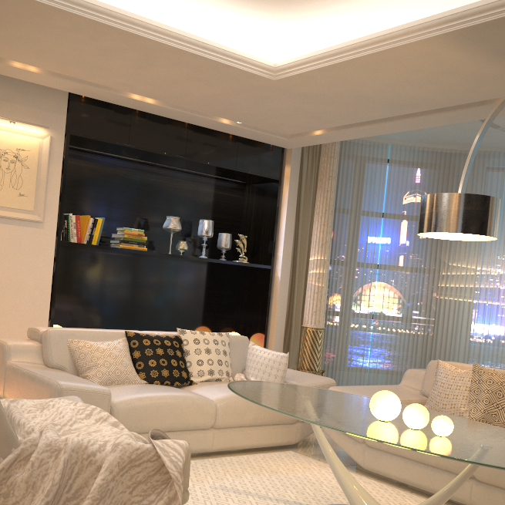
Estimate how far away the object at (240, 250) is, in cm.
716.5
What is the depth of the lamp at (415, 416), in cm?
308.9
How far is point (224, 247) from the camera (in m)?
7.27
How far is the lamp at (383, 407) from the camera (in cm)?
322.9
